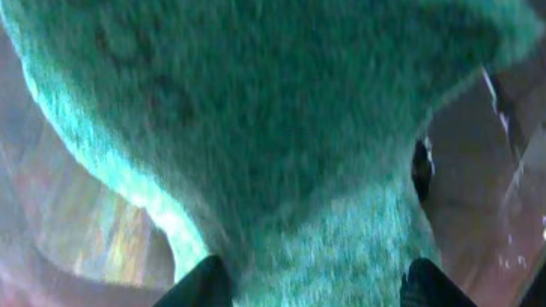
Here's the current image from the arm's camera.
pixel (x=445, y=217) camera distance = 0.119 metres
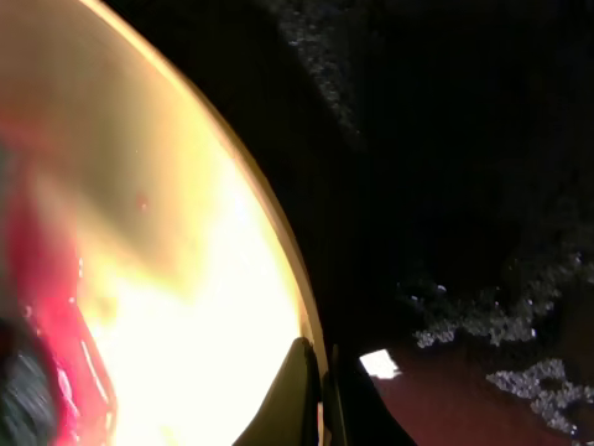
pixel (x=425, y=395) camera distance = 0.101 metres
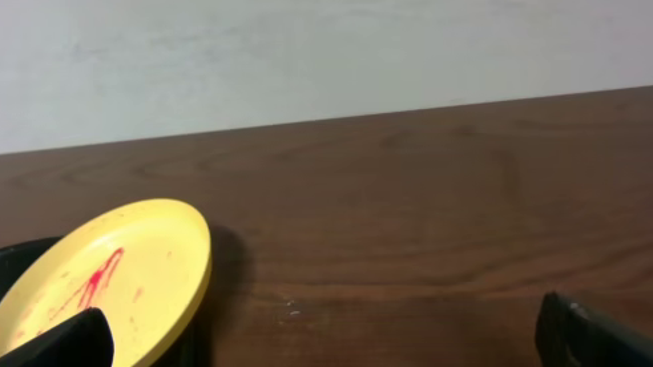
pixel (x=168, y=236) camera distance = 0.368 metres
